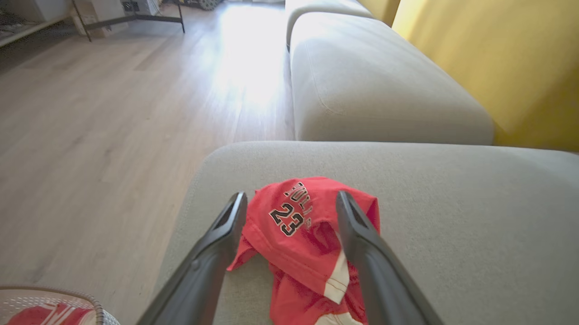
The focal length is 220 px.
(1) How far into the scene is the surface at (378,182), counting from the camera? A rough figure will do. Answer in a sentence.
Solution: The depth is 38 cm.
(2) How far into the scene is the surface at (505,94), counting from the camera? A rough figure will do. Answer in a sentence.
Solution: The depth is 60 cm.
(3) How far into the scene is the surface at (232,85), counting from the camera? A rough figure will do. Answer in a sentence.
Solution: The depth is 131 cm.
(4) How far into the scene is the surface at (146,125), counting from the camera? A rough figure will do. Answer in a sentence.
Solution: The depth is 101 cm.
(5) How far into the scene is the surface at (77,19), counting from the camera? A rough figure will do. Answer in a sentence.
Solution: The depth is 160 cm.
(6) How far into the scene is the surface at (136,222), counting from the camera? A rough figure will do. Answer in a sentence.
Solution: The depth is 68 cm.
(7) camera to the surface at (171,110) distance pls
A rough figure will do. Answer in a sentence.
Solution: That's 110 cm.
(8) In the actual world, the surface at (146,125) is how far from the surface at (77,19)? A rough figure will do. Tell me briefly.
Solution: 142 cm or so.
